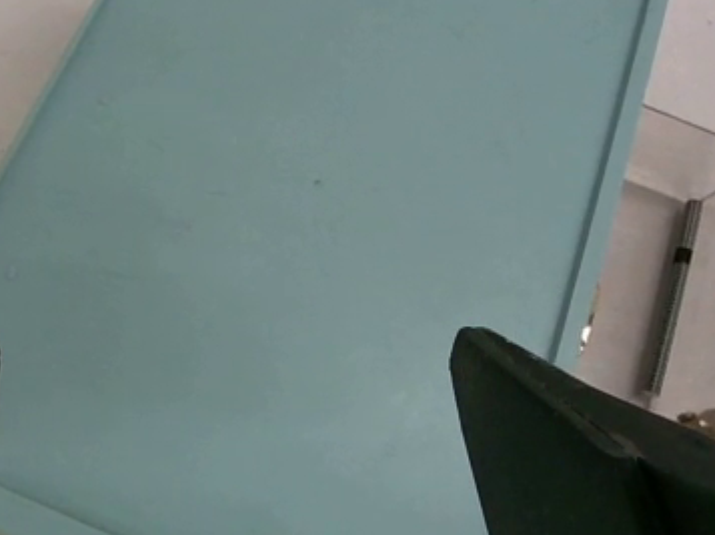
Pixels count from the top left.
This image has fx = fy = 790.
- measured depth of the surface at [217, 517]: 0.263 metres
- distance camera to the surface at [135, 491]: 0.261 metres
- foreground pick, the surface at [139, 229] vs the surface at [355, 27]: the surface at [139, 229]
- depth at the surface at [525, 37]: 0.348 metres
